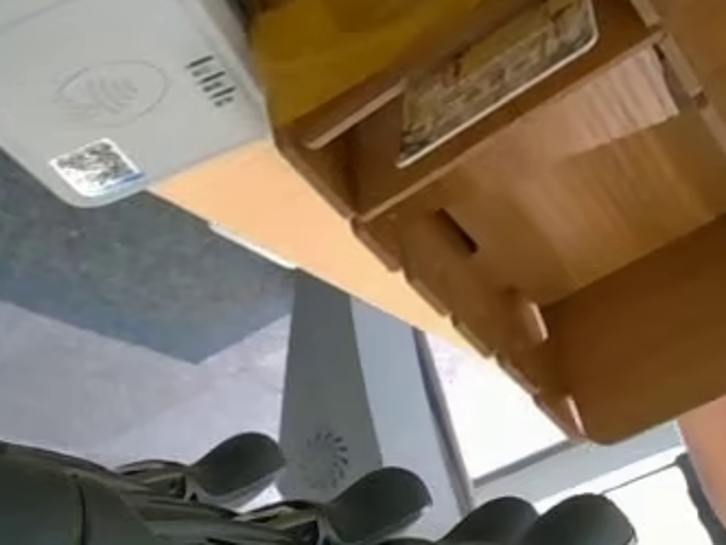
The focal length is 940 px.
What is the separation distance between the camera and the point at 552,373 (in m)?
0.36

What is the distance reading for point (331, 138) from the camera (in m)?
0.28

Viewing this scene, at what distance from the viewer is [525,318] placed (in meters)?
0.37

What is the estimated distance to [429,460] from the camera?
5.001 feet

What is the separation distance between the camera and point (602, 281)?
359mm
